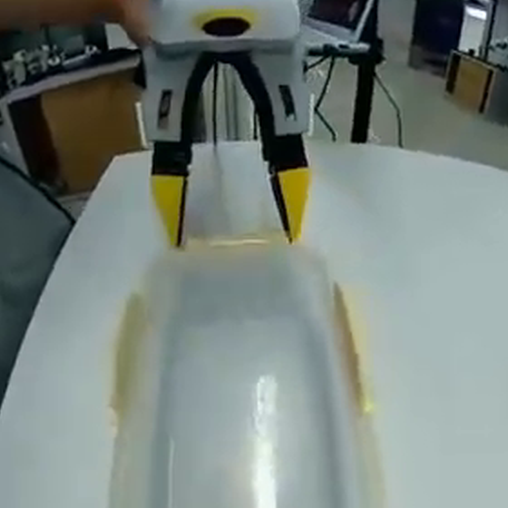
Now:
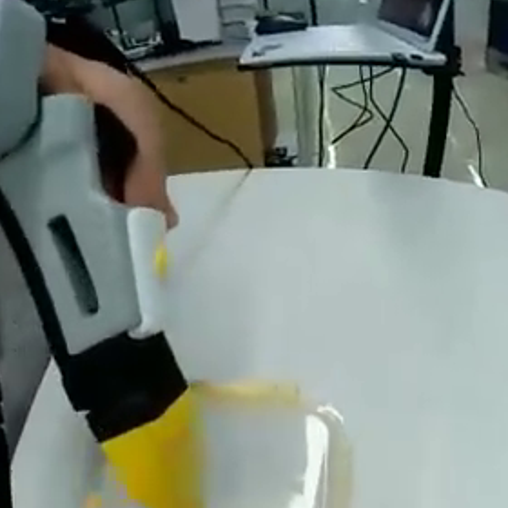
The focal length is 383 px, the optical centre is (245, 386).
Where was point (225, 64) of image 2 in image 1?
hidden
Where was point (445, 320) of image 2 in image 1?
[384, 232]
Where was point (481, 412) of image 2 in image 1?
[426, 289]
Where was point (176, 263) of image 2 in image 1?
[154, 209]
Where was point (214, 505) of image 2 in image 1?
[222, 364]
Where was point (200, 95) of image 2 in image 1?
[136, 97]
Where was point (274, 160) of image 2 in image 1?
hidden
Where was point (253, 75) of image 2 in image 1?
hidden
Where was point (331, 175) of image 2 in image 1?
hidden
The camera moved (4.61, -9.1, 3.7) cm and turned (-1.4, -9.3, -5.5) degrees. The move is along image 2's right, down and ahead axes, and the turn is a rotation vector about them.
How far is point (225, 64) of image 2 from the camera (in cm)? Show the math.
Match in image 1: hidden, so can't triangulate
Estimated depth ≈ 123.9 cm
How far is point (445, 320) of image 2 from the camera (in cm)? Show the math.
Match in image 1: (384, 232)
Lens distortion: too large to triangulate
Estimated depth ≈ 27.2 cm
